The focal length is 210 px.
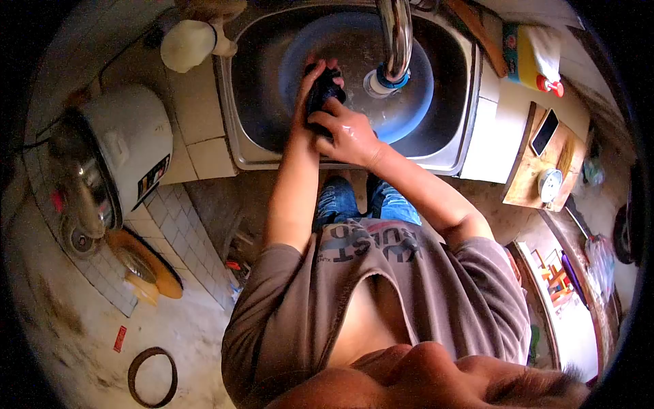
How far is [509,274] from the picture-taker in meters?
0.176

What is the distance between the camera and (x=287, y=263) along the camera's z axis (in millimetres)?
276

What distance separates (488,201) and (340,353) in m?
1.593

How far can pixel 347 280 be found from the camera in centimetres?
25.8

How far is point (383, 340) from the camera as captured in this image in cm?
19.8

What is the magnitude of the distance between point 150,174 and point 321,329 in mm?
427

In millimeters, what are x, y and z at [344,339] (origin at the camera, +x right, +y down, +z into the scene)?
(24, 142, 205)

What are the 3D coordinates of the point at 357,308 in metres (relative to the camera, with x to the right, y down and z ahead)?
(0.043, 0.116, 0.237)

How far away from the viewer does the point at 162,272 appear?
755 mm

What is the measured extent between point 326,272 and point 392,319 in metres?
0.105

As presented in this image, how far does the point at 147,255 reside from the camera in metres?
0.693

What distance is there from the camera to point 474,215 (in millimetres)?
282

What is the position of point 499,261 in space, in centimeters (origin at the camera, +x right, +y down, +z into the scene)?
(23.1, 6.3, 19.7)

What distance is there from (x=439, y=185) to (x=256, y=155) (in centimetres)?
37.4

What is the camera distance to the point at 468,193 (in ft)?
3.857

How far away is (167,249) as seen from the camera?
0.669 metres
